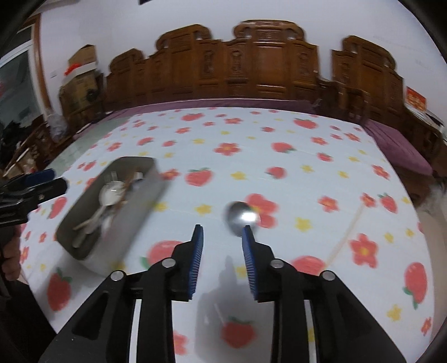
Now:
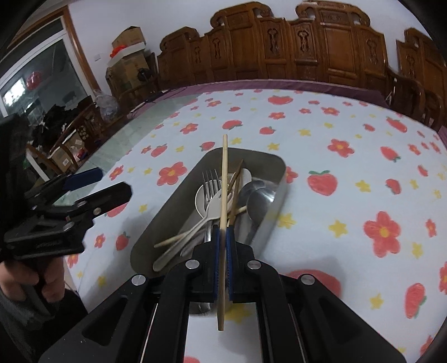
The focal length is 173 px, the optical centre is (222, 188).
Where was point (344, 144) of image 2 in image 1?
[232, 145]
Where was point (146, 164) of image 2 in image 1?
[79, 176]
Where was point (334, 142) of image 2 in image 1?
[223, 145]
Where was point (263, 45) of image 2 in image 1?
[198, 67]
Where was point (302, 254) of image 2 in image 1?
[168, 230]
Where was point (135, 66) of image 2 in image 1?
[85, 86]
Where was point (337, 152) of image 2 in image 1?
[222, 153]
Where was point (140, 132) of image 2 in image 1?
[80, 151]
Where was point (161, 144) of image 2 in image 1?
[92, 161]
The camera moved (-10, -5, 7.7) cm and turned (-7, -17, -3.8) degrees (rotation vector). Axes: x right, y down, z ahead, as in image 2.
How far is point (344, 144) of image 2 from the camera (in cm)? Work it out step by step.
In image 1: (232, 145)
Lens distortion: too large to triangulate
Depth by eye ≈ 27.0 cm
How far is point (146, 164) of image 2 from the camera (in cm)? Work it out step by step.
In image 1: (79, 176)
Lens distortion: too large to triangulate
Depth by eye ≈ 39.8 cm
